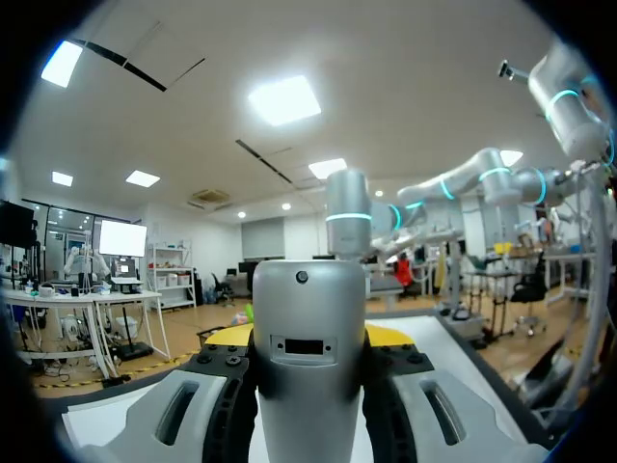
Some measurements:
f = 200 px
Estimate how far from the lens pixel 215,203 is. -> Close to 457 centimetres.
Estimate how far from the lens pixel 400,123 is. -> Close to 218 centimetres.
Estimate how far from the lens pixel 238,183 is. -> Close to 373 centimetres.
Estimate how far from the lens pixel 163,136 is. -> Close to 187 centimetres.
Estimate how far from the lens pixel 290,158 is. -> Close to 304 centimetres.
